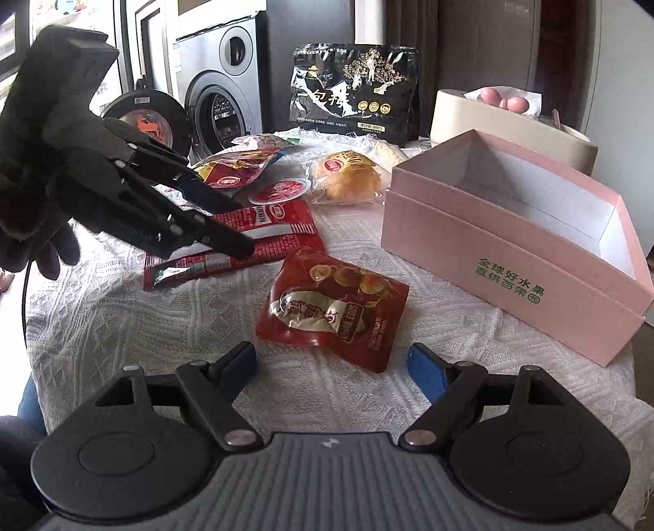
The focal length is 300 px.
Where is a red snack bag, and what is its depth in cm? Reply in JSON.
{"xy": [323, 301], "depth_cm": 15.9}
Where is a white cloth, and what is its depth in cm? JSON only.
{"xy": [92, 323], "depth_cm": 15.6}
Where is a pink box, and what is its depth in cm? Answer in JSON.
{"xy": [523, 231], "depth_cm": 14.4}
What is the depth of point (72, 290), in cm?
18.2
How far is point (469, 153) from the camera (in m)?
0.303
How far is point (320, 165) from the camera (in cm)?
28.1
